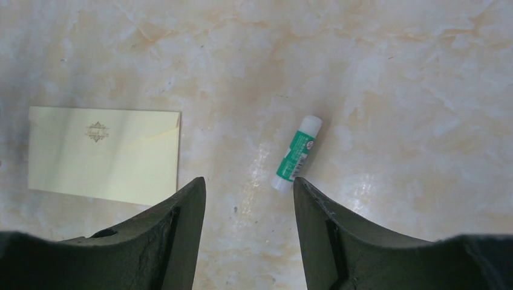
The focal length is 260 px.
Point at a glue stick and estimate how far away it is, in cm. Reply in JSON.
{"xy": [302, 143], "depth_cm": 24.6}
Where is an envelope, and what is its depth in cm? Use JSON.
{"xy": [104, 151], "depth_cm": 31.7}
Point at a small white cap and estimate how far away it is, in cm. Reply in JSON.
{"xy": [280, 183], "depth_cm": 25.2}
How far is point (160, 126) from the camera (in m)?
0.30
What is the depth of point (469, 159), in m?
0.23
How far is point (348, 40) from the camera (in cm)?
25.1
